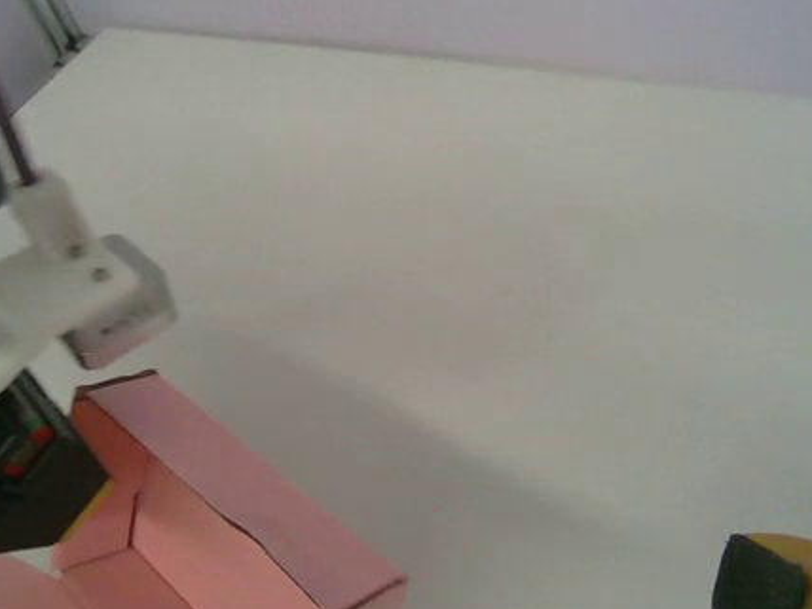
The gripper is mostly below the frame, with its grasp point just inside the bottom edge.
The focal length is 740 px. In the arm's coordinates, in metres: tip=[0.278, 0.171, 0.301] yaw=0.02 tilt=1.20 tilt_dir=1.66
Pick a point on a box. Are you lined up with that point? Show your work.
Box: at (148, 602)
Spot straight below the gripper: below the image
Error right in the image ~ -0.131 m
Error up in the image ~ 0.083 m
Image right, in the arm's axes = (cos(yaw), sin(yaw)) = (cos(0.02), sin(0.02)) = (1.000, 0.020)
Image up, in the arm's axes = (-sin(yaw), cos(yaw)) = (-0.020, 1.000)
Move = error right * image right + error up * image up = -0.131 * (1.000, 0.020) + 0.083 * (-0.020, 1.000) = (-0.133, 0.080) m
Target = tip + move = (0.278, 0.171) + (-0.133, 0.080) = (0.145, 0.251) m
Distance to move = sqrt((-0.133)**2 + 0.080**2) = 0.155 m
Lined up (within 0.02 m)? 0.155 >= 0.02, so no
